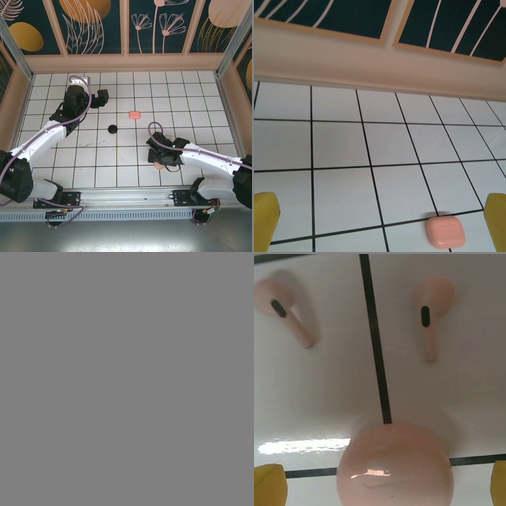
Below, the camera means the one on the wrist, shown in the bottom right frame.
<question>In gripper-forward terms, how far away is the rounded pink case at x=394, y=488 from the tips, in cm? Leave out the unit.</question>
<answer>1.3</answer>
